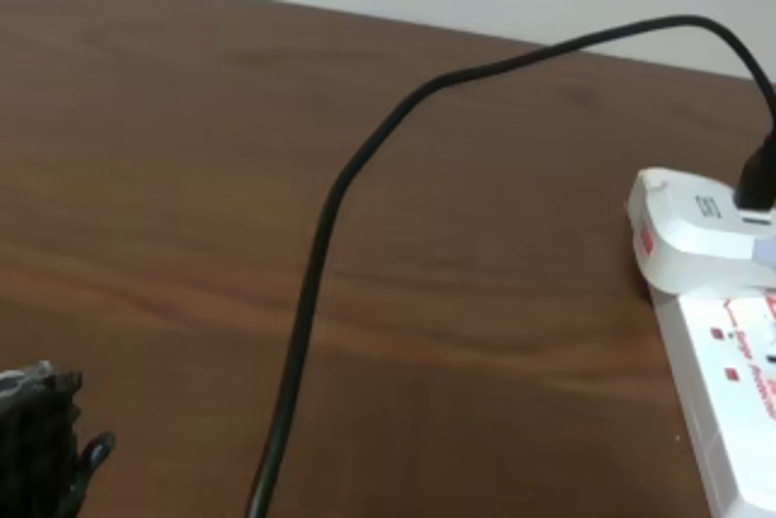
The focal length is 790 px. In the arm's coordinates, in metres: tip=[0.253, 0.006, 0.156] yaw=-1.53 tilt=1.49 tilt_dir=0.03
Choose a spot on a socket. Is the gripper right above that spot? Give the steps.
Socket: at (757, 381)
Going straight down, the gripper lands: below the picture
Gap right in the picture: about 0.138 m
Gap up in the picture: about 0.156 m
Picture right, in the arm's axes = (cos(yaw), sin(yaw)) = (cos(-1.53), sin(-1.53)) = (0.041, -0.999)
Picture up, in the arm's axes = (-sin(yaw), cos(yaw)) = (0.999, 0.041)
Move = gap right * picture right + gap up * picture up = 0.138 * (0.041, -0.999) + 0.156 * (0.999, 0.041) = (0.162, -0.131) m
Target = tip + move = (0.253, 0.006) + (0.162, -0.131) = (0.415, -0.125) m
Distance to move = sqrt(0.162^2 + (-0.131)^2) = 0.208 m
Lined up (within 0.02 m)? 0.208 >= 0.02, so no
